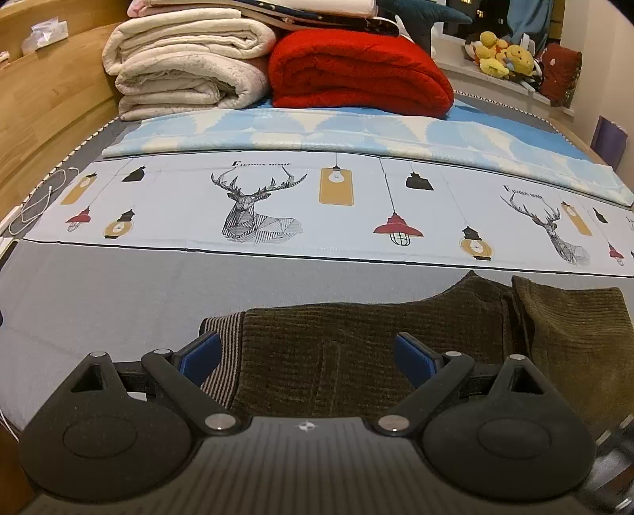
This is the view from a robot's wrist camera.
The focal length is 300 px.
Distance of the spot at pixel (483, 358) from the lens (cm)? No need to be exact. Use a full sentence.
Looking through the camera, the spot at pixel (483, 358) is about 29 cm away.
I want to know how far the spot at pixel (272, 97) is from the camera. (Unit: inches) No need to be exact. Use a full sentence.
Measured from the camera, the spot at pixel (272, 97) is 34 in away.
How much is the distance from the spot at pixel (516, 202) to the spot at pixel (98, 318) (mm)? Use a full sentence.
A straight line from the spot at pixel (516, 202) to the spot at pixel (98, 318) would be 829 mm long.
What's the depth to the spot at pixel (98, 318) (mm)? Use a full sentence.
The spot at pixel (98, 318) appears at a camera distance of 342 mm.
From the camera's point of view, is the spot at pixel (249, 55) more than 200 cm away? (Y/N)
N
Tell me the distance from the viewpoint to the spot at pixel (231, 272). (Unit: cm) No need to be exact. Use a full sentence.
From where the picture was taken, the spot at pixel (231, 272) is about 40 cm away.
